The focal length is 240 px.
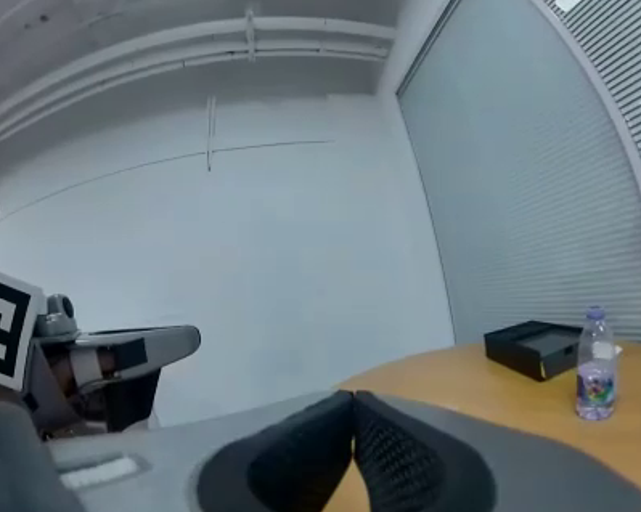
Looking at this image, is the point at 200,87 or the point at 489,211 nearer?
the point at 489,211

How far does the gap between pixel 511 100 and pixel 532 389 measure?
1045mm

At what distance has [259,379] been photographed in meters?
1.37

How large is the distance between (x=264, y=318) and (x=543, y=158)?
5.240ft

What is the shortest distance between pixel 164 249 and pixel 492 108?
6.471ft

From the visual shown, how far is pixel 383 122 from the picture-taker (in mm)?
1820

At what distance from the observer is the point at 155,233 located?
1496mm

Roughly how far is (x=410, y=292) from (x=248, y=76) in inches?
86.52

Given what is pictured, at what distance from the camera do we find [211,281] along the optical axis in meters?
1.47

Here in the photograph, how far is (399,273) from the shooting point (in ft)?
5.18

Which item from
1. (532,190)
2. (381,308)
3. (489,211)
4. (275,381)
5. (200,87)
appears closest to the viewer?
(532,190)

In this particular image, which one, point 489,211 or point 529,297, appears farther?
point 489,211

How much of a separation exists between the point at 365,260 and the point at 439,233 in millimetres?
507

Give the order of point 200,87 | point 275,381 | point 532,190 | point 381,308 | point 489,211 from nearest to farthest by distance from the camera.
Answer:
point 532,190, point 489,211, point 275,381, point 381,308, point 200,87

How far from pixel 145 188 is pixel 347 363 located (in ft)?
6.03

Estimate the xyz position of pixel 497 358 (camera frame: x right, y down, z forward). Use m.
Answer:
(0.524, 0.308, 0.570)

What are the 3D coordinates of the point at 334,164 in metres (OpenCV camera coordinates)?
(0.095, -0.665, 1.702)

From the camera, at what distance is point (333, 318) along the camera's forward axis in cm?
148.4

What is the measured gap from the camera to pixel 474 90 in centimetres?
88.5

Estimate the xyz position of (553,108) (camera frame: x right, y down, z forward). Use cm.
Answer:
(78.3, -54.0, 54.0)

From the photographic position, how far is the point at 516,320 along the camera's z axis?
2.722 ft

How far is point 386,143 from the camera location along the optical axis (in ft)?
5.84

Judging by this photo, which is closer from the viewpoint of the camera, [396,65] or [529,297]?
[529,297]
